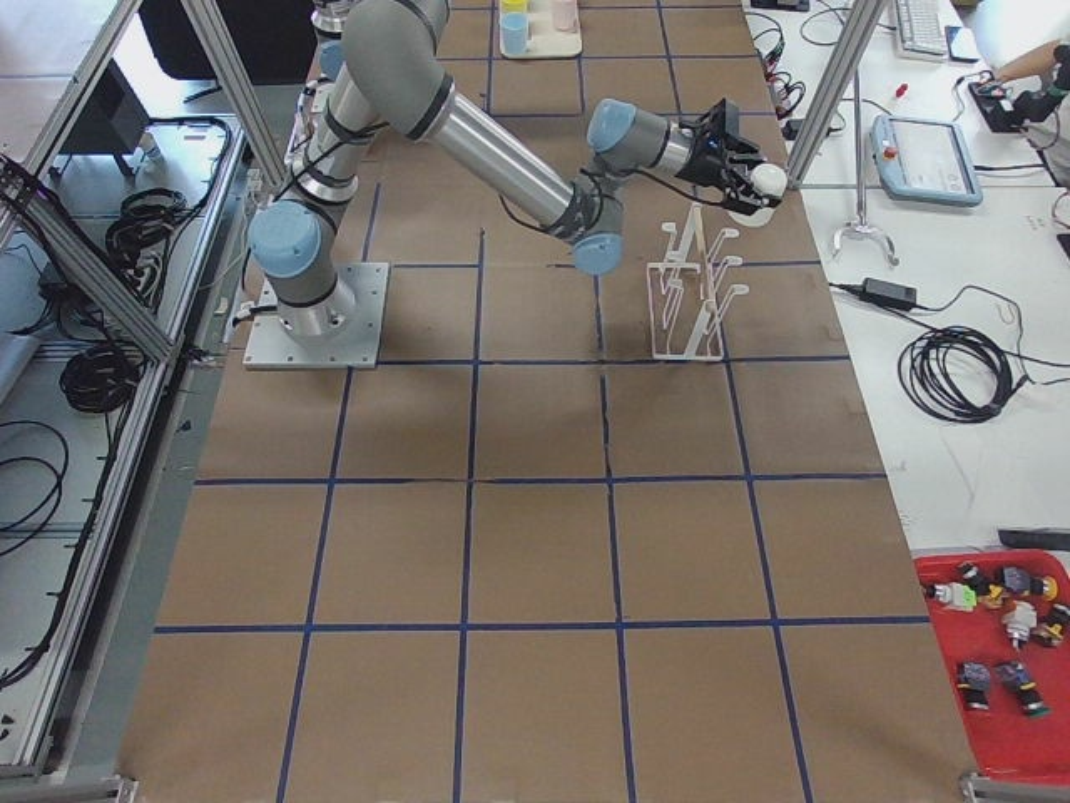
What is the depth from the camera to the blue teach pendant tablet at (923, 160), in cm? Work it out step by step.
Real size ~ 23.2 cm
Edges: (875, 156), (971, 165)
Size in the image = sqrt((971 - 875)**2 + (165 - 156)**2) = 96 px
Focal length ~ 620 px
Distance from the camera = focal length * real size / size in the image = 620 * 23.2 / 96 = 149.8 cm
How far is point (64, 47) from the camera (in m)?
1.64
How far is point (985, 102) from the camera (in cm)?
164.0
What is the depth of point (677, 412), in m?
1.12
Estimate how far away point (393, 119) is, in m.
0.79
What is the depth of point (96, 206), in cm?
230.3
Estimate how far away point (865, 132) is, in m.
1.56
